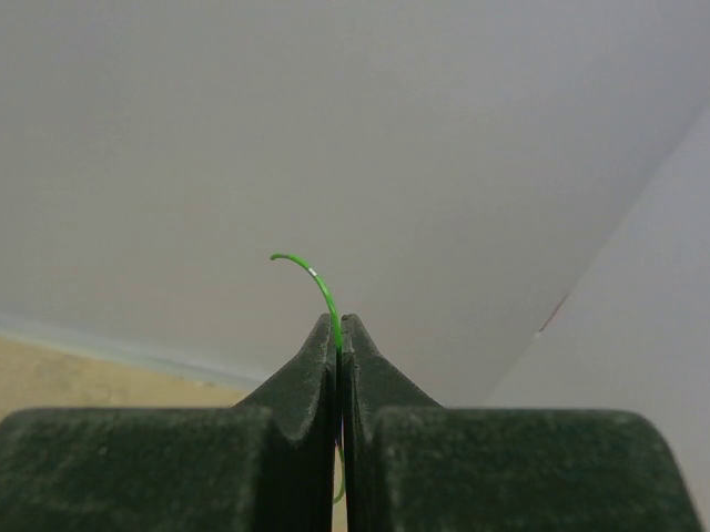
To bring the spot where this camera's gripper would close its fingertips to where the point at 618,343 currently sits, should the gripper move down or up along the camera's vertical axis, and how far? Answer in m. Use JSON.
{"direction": "down", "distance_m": 0.072}

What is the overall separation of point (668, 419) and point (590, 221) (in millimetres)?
254

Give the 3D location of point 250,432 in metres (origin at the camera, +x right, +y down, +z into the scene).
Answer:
(-0.007, 0.012, 0.033)

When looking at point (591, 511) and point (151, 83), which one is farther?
point (151, 83)

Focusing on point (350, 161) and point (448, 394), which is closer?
point (350, 161)

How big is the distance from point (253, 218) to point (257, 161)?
0.258 feet

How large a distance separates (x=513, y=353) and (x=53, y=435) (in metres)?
0.772

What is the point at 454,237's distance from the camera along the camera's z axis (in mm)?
630

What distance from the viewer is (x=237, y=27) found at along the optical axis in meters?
0.486

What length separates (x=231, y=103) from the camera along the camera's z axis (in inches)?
20.84

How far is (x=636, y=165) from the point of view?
0.572 m

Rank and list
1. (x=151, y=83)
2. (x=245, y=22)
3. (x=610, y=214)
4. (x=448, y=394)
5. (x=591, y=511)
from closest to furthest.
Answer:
1. (x=591, y=511)
2. (x=245, y=22)
3. (x=151, y=83)
4. (x=610, y=214)
5. (x=448, y=394)

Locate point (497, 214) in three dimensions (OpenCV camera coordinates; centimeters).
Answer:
(17.8, -6.5, 61.0)

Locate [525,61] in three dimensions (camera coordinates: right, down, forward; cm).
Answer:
(17.7, -21.3, 50.7)

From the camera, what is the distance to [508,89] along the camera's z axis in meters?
0.523

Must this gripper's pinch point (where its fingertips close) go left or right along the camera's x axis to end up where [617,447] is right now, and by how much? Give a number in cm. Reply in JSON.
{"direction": "right", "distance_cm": 2.3}

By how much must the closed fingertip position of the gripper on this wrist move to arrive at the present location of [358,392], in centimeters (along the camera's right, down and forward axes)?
(0.6, 0.5, -6.5)

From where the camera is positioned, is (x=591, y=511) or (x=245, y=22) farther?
(x=245, y=22)

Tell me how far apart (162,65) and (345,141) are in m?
0.210

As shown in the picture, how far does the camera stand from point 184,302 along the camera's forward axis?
0.685 m

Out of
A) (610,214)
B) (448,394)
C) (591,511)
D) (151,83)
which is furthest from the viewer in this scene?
(448,394)

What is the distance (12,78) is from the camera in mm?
510

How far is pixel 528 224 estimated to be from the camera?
0.618 m

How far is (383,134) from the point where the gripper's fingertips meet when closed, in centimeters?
43.6

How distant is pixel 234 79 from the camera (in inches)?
20.23

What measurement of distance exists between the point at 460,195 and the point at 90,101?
43.9 cm

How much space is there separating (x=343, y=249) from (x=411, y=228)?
93 millimetres
